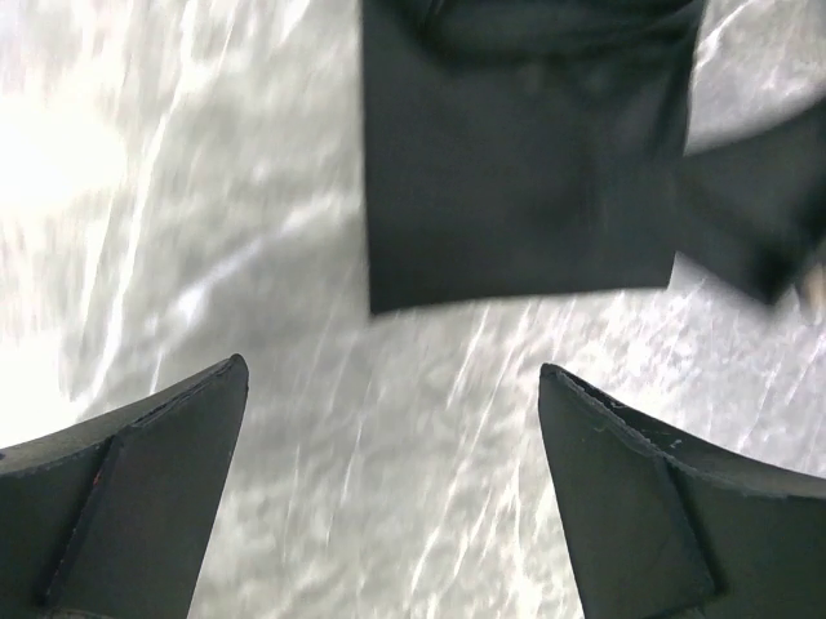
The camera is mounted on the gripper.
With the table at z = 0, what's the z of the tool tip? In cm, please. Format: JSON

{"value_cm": 10.6}

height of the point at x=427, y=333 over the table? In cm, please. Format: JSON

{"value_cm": 0.0}

